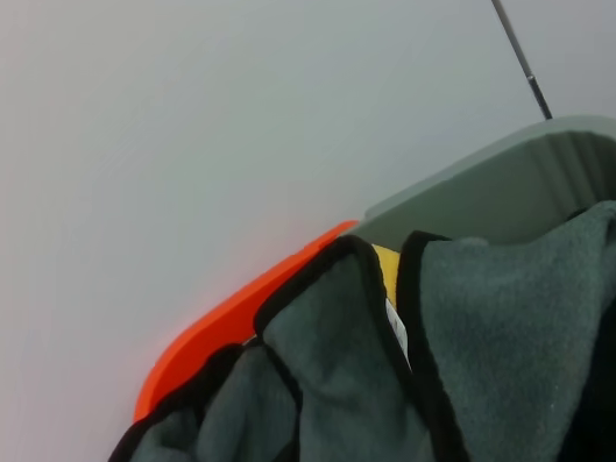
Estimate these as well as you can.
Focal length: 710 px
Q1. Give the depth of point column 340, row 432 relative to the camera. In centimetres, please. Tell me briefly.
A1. The camera is 29.1 cm from point column 340, row 432.

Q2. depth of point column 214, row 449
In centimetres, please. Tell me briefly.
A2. It's roughly 29.5 cm from the lens.

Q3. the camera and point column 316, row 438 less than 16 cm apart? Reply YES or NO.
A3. NO

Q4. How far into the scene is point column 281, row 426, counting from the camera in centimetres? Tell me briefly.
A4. It's roughly 31.3 cm from the lens.

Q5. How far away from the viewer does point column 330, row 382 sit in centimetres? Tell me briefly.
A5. I'd say 30.1 cm.

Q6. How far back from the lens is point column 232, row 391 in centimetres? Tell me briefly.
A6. The depth is 31.0 cm.

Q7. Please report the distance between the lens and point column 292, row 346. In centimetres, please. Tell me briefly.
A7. Depth: 31.0 cm.

